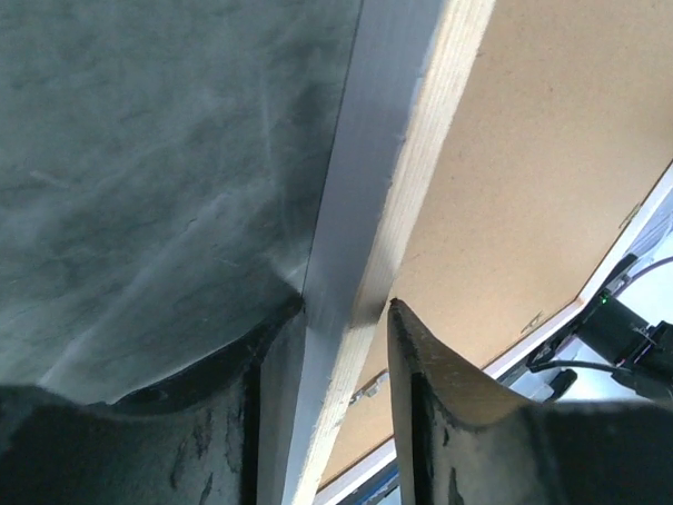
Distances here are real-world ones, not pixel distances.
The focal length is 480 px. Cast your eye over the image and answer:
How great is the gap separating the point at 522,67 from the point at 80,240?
128 mm

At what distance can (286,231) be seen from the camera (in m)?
0.126

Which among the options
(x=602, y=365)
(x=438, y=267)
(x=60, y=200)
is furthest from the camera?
(x=602, y=365)

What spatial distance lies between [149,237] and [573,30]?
14.0 centimetres

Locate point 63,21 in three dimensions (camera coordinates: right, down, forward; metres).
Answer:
(-0.037, -0.032, 0.067)

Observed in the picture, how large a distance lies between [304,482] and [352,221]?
130 mm

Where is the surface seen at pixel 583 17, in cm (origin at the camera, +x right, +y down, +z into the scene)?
(7.8, -7.4, 14.6)

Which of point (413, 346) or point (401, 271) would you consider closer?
point (413, 346)

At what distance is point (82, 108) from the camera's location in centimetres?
7.6

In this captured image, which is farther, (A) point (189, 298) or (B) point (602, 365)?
(B) point (602, 365)

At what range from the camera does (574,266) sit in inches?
13.79

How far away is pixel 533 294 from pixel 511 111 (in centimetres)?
19.8

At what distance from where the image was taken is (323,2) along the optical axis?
0.090 metres

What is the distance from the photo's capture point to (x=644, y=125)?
255 millimetres

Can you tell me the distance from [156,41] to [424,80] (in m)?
0.050

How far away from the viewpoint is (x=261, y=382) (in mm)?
90

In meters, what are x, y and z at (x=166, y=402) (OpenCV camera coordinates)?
(-0.025, 0.022, 0.072)

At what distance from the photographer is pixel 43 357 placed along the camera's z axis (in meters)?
0.102

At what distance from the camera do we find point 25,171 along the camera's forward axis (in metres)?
0.077

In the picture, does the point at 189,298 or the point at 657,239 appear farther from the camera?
the point at 657,239

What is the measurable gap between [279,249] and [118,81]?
0.201 ft

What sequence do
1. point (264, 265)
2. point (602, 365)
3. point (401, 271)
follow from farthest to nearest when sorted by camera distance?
point (602, 365), point (401, 271), point (264, 265)

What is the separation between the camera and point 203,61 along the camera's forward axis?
83 millimetres
